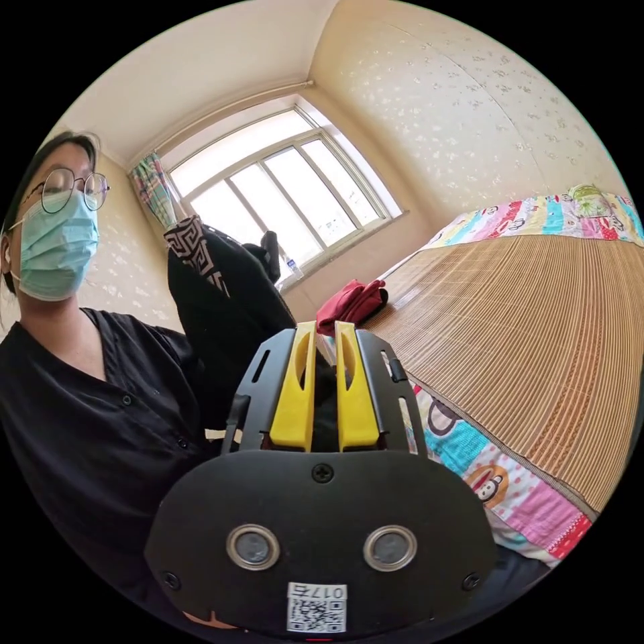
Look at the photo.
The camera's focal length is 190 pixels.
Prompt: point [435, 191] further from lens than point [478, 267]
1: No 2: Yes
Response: 2

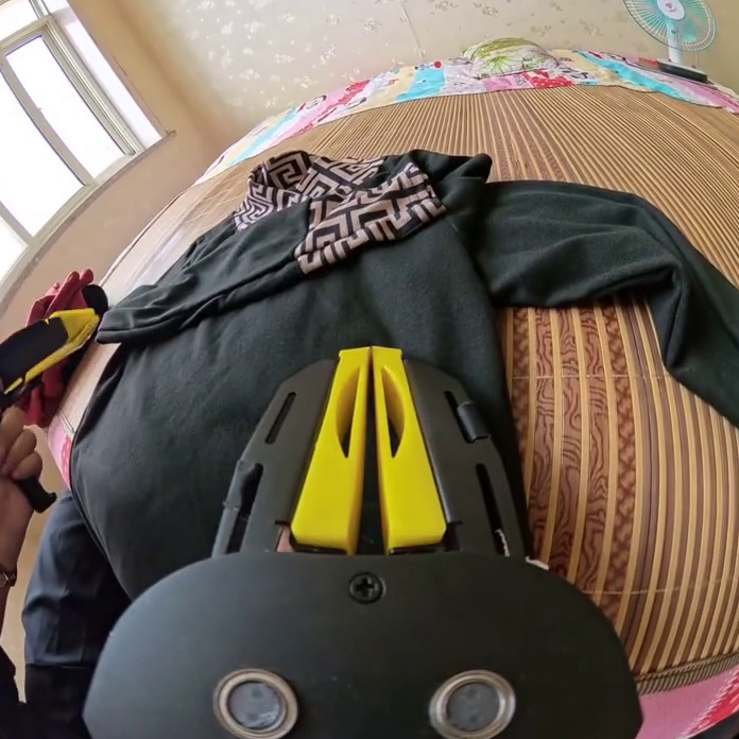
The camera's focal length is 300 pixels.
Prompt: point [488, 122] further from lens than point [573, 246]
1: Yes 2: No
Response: 1

